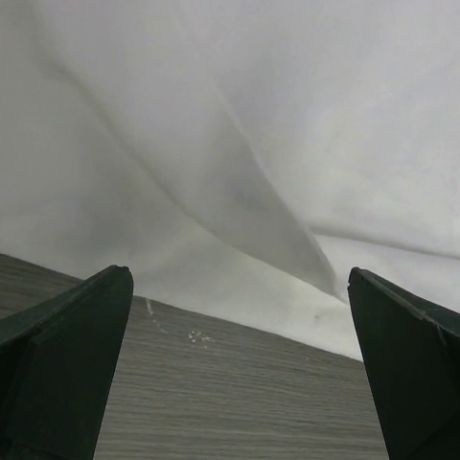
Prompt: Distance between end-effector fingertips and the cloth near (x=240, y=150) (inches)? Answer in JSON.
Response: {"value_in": 2.3}

